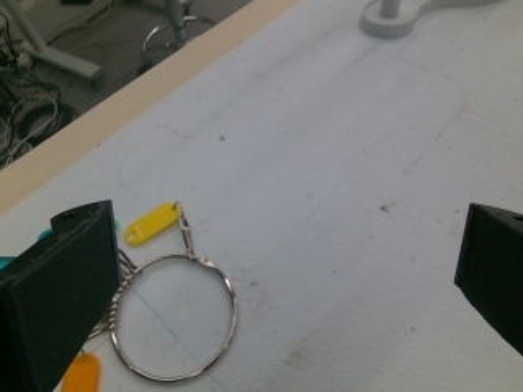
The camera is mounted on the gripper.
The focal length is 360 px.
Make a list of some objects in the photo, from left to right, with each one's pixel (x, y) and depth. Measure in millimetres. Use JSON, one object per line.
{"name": "metal key ring", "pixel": [113, 311], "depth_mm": 248}
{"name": "office chair base", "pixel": [151, 51], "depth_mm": 1466}
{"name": "yellow key tag", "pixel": [164, 216], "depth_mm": 289}

